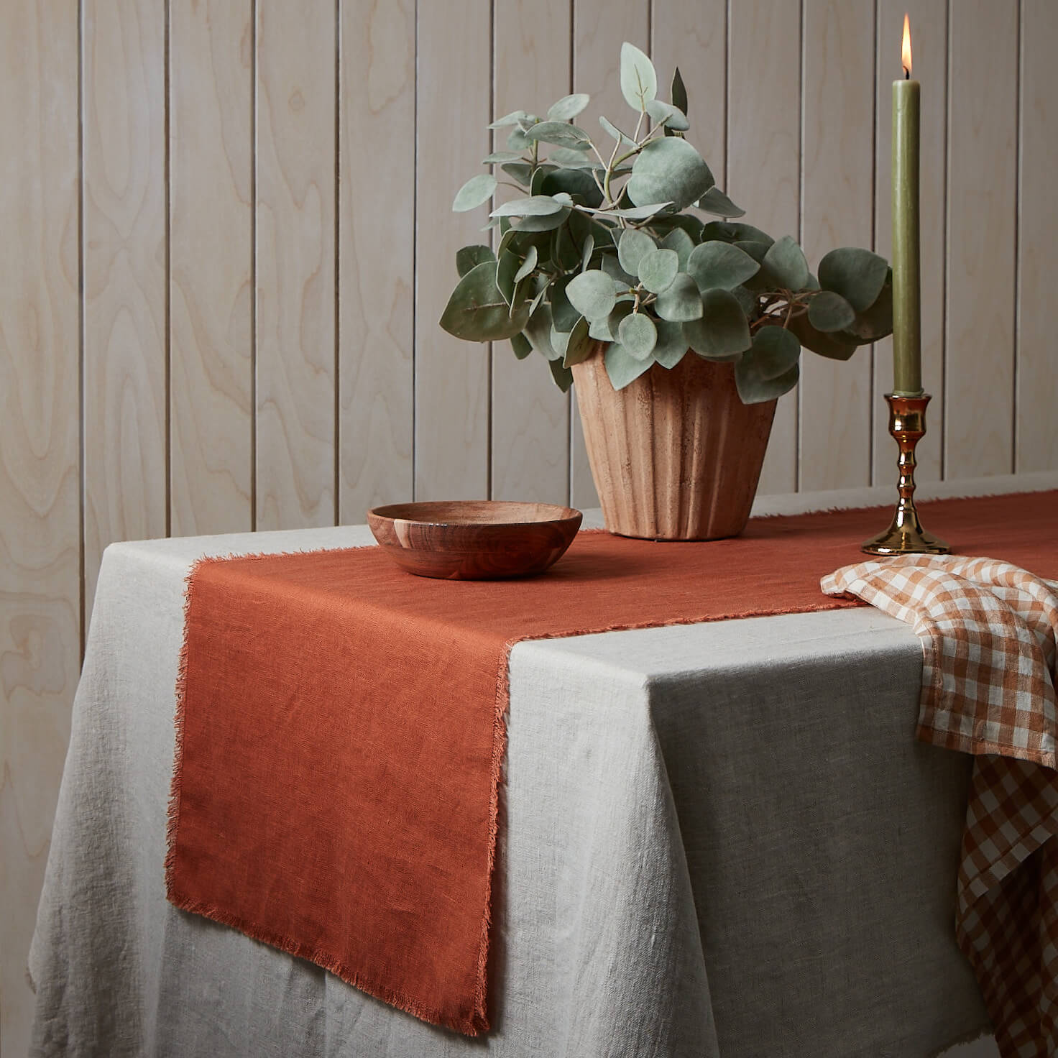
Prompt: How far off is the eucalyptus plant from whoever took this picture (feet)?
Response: 5.0 feet

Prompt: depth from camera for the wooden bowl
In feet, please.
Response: 4.6 feet

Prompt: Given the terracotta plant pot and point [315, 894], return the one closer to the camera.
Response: point [315, 894]

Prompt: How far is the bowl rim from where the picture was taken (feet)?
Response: 4.9 feet

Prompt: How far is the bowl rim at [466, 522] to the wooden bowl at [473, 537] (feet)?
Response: 0.3 feet

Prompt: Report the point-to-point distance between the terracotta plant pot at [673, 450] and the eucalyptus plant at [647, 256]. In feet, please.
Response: 0.6 feet

